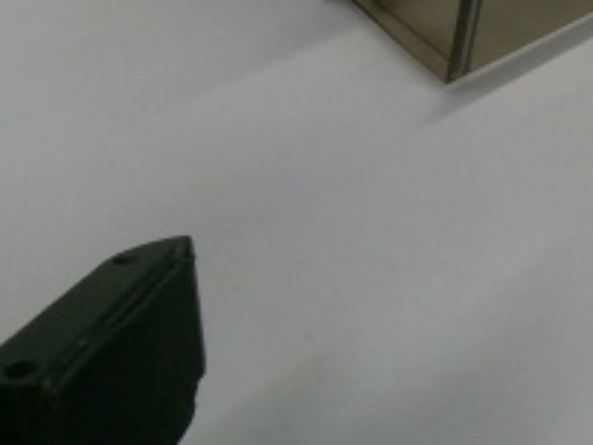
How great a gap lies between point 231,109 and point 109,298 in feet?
0.357

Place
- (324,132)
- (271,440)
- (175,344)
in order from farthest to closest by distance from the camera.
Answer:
(324,132), (271,440), (175,344)

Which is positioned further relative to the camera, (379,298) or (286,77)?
(286,77)

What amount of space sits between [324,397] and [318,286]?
0.084 ft

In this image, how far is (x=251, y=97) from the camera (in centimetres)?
17.8

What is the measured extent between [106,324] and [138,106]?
0.117 metres

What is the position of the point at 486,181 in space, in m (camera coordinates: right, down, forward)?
(0.049, -0.011, 0.157)

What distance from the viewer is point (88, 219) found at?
0.506 feet

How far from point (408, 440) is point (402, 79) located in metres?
0.105

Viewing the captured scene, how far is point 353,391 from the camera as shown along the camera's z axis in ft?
0.412

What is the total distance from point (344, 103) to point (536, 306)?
0.255 ft

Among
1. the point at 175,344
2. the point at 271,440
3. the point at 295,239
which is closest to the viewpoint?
the point at 175,344

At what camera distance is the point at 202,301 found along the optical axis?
0.141 metres

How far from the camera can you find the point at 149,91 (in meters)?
0.180

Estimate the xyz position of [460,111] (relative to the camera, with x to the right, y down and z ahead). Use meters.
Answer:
(0.046, -0.031, 0.173)

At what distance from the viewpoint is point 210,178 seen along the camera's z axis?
0.161 meters

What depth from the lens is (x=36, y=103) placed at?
179 millimetres

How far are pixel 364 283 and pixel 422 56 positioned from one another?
7.7 cm

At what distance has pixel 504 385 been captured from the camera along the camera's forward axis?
124mm

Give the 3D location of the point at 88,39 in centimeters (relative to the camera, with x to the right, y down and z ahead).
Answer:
(-5.9, -5.3, 19.5)

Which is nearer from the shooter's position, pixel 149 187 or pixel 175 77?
pixel 149 187

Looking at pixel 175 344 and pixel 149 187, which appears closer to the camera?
pixel 175 344

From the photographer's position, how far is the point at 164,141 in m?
0.169
